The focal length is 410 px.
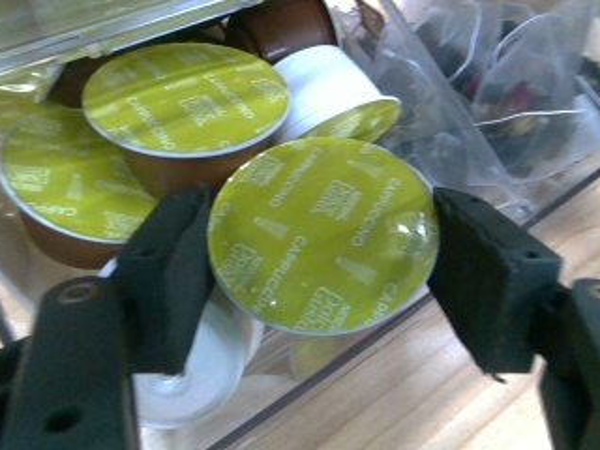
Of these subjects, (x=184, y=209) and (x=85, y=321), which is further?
(x=184, y=209)

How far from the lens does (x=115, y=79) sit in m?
0.102

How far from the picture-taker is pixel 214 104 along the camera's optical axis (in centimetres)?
10.4

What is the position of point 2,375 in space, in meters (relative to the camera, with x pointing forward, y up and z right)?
(0.064, -0.024, -0.048)

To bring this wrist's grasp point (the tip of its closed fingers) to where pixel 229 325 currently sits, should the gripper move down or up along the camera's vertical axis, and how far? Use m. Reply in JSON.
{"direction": "down", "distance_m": 0.027}

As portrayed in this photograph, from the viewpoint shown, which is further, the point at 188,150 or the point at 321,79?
the point at 321,79

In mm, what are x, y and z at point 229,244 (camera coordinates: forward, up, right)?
(87, -4, -15)

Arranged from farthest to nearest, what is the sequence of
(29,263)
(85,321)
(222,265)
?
1. (29,263)
2. (222,265)
3. (85,321)

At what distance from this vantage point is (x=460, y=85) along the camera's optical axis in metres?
0.167

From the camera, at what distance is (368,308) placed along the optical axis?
8.1 centimetres

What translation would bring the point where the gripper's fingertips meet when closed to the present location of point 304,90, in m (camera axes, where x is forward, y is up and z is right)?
(0.013, 0.035, -0.002)

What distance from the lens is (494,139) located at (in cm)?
14.7

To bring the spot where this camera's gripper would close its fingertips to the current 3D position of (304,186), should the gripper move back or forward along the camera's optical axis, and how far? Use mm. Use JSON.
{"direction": "back", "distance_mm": 17}

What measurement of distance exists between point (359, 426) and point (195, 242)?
0.111 meters

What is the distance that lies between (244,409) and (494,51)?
0.179 metres

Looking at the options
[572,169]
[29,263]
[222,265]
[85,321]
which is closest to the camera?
[85,321]

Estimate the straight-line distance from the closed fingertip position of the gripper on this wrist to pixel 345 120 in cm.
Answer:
3.2

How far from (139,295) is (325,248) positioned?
3.7 cm

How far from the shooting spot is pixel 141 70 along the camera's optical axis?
106 mm

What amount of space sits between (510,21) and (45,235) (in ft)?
0.668

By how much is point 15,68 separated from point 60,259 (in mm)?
59

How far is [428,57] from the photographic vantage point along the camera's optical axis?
155 millimetres

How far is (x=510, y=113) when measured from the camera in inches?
5.67

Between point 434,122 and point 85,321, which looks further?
point 434,122

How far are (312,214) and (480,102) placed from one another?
0.102 meters

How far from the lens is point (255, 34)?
0.428 feet

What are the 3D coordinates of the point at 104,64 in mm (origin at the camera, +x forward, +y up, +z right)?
(115, 46, -56)
